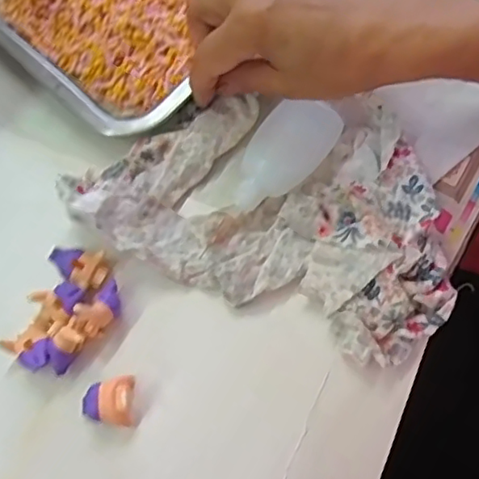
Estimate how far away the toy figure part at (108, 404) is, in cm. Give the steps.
Opposite edges: (82, 401), (133, 401)
Physical size: about 2.7 cm
Size in pixels = 133 - 82 = 51 px
Focal length: about 600 px
Distance from the camera = focal length * physical size / size in pixels = 600 * 2.7 / 51 = 31.8 cm
